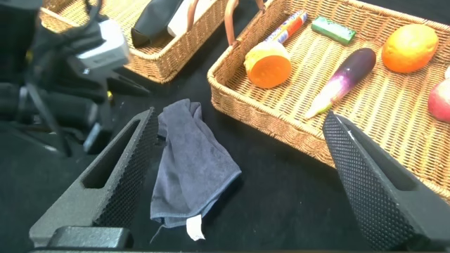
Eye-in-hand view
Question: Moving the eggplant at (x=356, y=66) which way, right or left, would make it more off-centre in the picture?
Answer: Right.

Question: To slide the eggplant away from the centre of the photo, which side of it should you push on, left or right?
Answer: Left.

